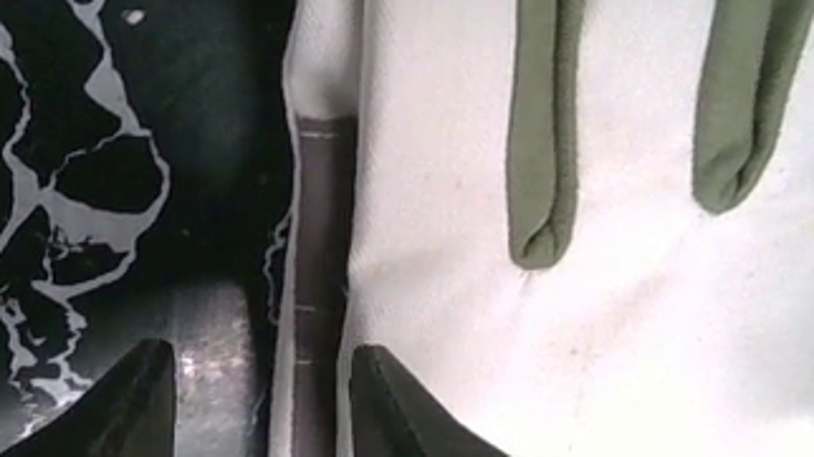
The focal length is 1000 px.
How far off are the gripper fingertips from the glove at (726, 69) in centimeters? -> 8.6 centimeters
